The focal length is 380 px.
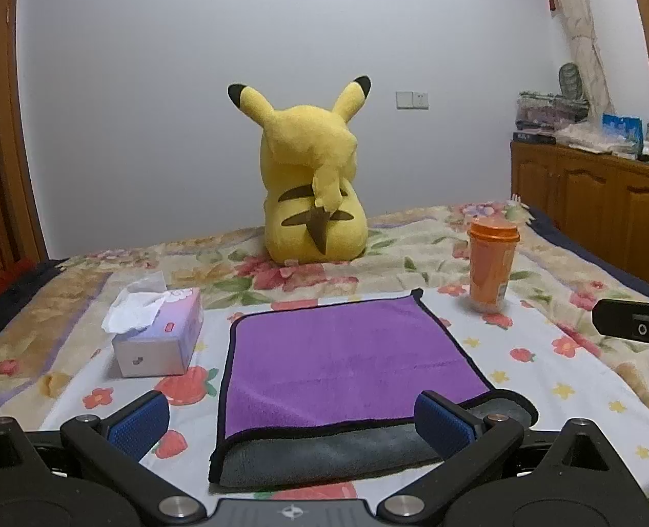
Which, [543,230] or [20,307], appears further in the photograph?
[543,230]

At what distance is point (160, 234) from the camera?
5.837ft

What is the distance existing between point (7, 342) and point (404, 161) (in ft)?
5.894

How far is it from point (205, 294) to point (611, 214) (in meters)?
1.526

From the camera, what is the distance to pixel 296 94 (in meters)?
1.679

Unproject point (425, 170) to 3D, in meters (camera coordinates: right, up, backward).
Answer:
(0.521, 0.487, -1.888)

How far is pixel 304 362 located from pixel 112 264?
0.698 metres

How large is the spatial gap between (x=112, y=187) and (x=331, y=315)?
5.211ft

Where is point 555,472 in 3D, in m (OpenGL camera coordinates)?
(0.050, -0.042, -0.060)

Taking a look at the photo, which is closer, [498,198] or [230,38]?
[230,38]

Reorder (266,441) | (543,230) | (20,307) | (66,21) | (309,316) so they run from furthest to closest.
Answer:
(66,21), (543,230), (20,307), (309,316), (266,441)

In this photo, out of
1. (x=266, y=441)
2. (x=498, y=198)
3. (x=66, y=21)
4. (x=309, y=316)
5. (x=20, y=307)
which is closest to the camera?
(x=266, y=441)

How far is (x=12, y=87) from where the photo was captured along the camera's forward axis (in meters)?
1.279

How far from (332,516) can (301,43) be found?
6.219 feet

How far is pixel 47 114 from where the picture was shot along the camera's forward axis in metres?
1.457

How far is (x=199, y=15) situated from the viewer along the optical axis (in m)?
1.464

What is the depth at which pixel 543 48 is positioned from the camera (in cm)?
171.8

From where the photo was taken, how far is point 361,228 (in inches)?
33.91

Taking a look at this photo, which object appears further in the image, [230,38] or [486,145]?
[486,145]

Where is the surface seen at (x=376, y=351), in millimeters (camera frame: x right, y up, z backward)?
(66, -108, -465)

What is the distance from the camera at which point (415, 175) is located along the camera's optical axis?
189.1 centimetres

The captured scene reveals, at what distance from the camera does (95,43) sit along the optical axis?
1397mm

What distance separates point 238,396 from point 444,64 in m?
1.924
